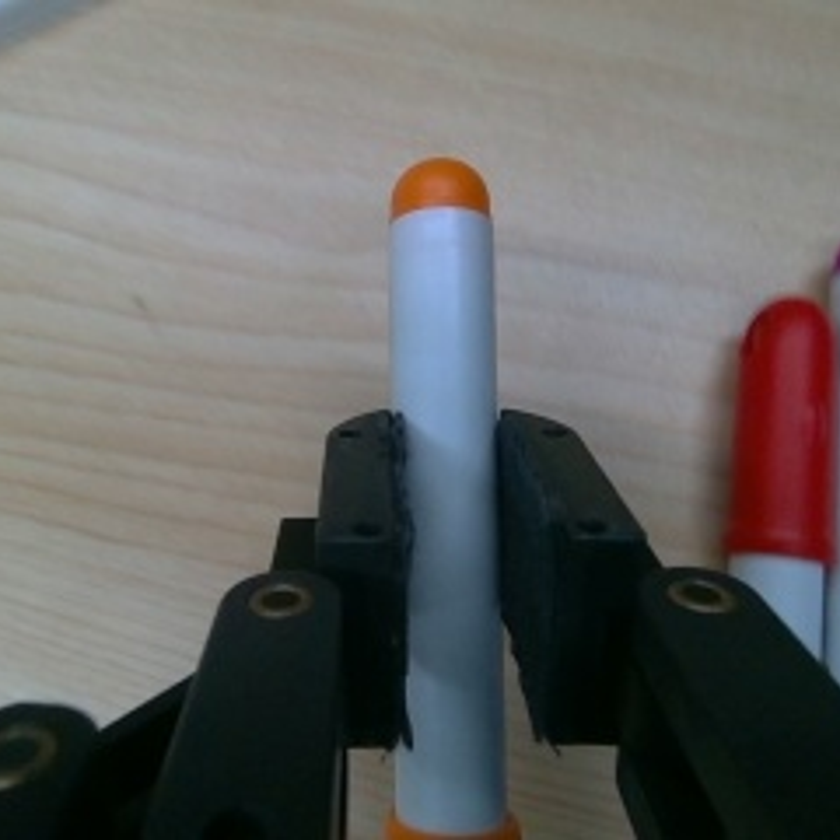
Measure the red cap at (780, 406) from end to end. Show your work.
True span ≈ 4.5 cm
Opposite edges: (780, 302), (780, 554)
Span in the image = 554 - 302 = 252 px
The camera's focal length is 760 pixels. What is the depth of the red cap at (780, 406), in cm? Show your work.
Depth = focal length × true span / span in the image = 760 × 4.5 / 252 = 13.6 cm
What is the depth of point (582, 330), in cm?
15.0
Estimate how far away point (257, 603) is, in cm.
7.0
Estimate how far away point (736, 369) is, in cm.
14.6
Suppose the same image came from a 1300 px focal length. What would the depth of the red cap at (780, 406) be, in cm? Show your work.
Depth = focal length × true span / span in the image = 1300 × 4.5 / 252 = 23.2 cm
